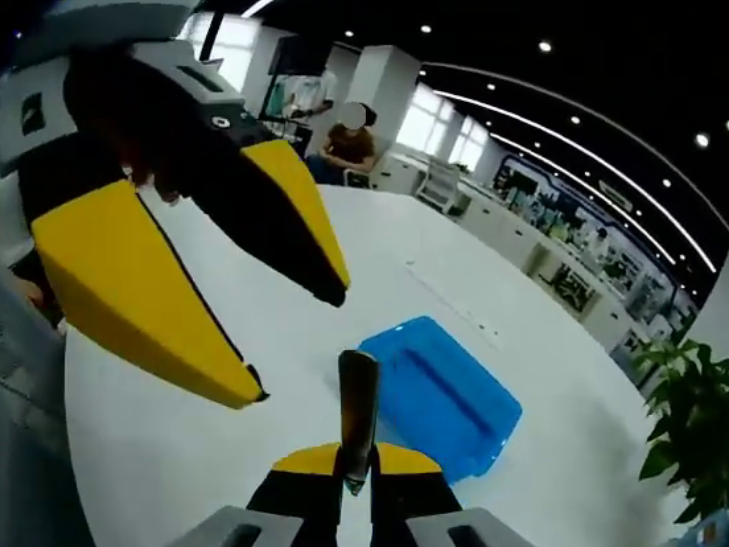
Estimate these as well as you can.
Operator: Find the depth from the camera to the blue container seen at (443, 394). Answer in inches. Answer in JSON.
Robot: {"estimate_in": 12}
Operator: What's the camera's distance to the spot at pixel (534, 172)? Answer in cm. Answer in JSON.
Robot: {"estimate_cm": 463}
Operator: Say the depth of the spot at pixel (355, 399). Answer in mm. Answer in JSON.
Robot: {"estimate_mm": 74}
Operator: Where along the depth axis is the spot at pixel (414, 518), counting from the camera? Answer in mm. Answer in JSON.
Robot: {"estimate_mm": 46}
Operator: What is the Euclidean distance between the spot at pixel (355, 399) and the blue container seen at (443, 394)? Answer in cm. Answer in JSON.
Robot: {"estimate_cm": 27}
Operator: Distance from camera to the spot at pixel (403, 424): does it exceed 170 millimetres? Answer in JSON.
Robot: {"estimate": true}
